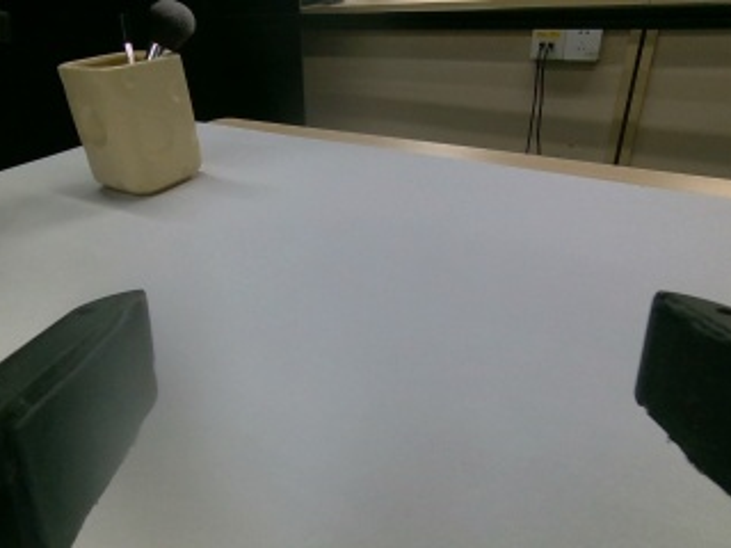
What's the grasp width for the cream square cup, in metres? No need to be exact. Leave out the unit.
Answer:
0.10
